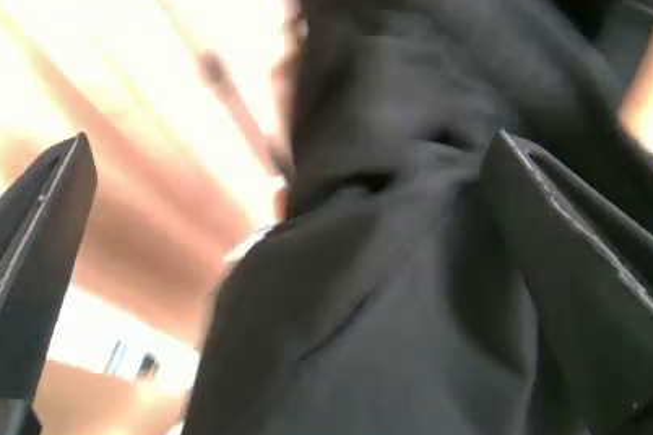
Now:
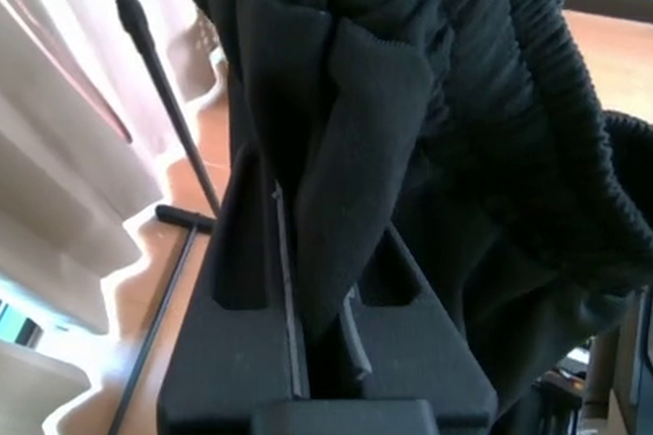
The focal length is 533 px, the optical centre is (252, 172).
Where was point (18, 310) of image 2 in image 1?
[132, 349]
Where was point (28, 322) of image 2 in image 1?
[143, 358]
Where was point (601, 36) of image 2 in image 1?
out of view
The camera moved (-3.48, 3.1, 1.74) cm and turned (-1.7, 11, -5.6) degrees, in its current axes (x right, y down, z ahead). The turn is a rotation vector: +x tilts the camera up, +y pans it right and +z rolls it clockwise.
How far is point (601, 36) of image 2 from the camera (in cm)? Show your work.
Same point in image 1: out of view, so can't triangulate
Estimated depth ≈ 152.2 cm
